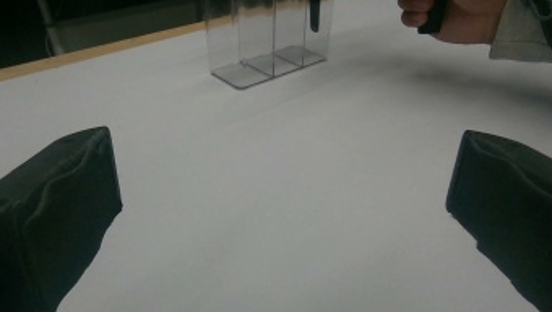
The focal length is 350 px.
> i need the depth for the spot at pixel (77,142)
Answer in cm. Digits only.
7.7
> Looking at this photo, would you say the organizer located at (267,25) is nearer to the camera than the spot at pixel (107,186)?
no
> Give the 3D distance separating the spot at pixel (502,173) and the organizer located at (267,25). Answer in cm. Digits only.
29.4
